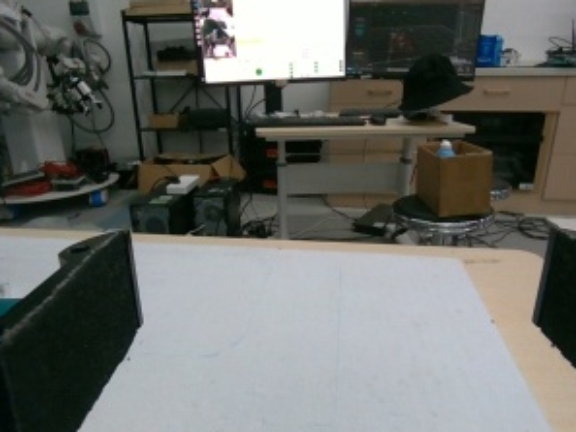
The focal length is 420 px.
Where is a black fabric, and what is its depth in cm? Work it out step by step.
Position in the image: (431, 88)
Edges: (423, 59), (437, 103)
Size in pixels = sqrt((437 - 423)^2 + (103 - 59)^2) = 46 px
Real size: about 17.4 cm
Distance = focal length * real size / size in pixels = 420 * 17.4 / 46 = 158.9 cm
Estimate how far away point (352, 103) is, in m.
2.576
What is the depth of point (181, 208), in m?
1.762
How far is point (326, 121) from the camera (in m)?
1.649
